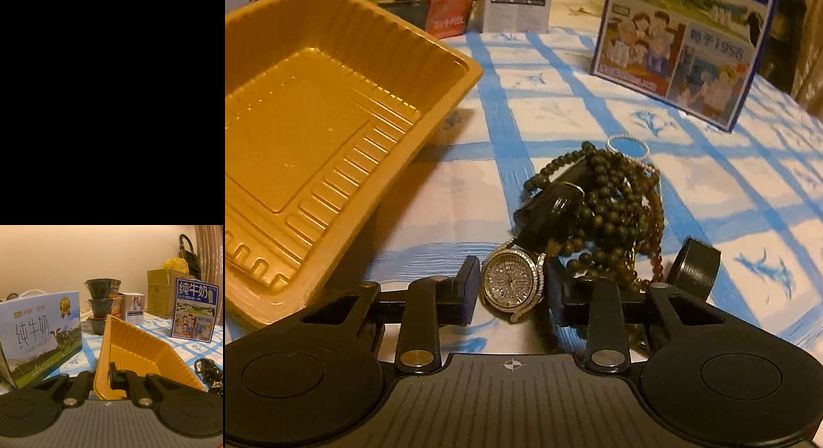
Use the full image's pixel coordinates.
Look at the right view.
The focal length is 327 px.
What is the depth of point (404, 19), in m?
0.484
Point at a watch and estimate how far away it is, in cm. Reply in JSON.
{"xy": [512, 283], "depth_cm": 15.4}
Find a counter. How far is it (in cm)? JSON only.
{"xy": [731, 190], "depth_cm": 26.5}
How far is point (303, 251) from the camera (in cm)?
16.3
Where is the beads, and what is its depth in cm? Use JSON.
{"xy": [605, 207], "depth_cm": 19.2}
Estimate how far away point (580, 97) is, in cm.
37.9
